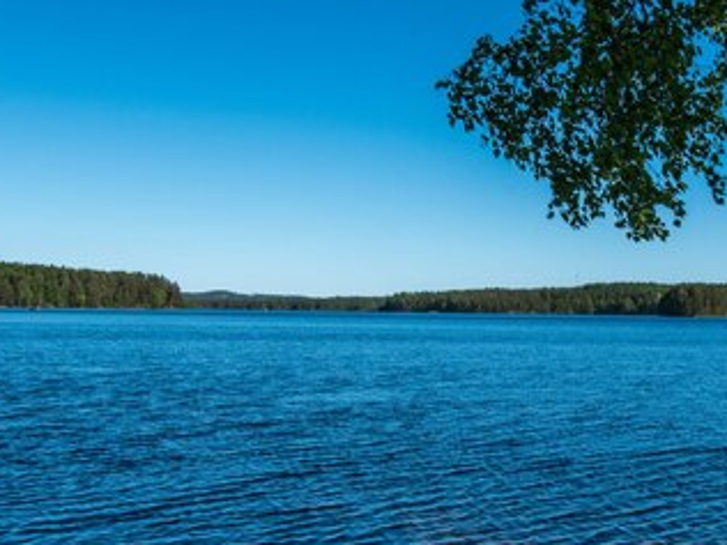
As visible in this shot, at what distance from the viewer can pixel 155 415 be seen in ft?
125

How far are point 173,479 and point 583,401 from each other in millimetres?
25247

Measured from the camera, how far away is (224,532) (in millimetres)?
17982

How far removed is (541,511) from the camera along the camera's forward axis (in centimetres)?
1896

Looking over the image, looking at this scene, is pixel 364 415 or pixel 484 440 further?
pixel 364 415

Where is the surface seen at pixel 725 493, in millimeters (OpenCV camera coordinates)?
(9045, 5548, 20648)

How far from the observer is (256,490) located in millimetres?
22181

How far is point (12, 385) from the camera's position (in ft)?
166

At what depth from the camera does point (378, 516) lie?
62.1 feet

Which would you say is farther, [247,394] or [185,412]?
[247,394]

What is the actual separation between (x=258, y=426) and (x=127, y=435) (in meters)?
4.79

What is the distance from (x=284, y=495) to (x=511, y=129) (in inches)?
577

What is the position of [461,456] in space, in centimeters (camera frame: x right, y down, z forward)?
(304, 573, 2683)

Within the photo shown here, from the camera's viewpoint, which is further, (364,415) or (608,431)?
(364,415)

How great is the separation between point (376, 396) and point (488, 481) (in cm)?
2375

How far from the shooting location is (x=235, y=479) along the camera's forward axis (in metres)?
23.8

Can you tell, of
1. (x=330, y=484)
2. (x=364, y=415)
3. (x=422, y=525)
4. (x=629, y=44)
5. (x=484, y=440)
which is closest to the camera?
(x=629, y=44)

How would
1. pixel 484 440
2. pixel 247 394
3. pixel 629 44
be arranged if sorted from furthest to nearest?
1. pixel 247 394
2. pixel 484 440
3. pixel 629 44

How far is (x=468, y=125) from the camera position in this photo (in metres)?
9.34

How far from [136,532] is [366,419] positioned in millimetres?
18763

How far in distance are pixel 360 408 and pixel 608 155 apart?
110 ft

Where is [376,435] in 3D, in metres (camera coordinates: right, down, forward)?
(0.50, 5.91, 31.64)

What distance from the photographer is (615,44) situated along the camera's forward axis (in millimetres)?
8019
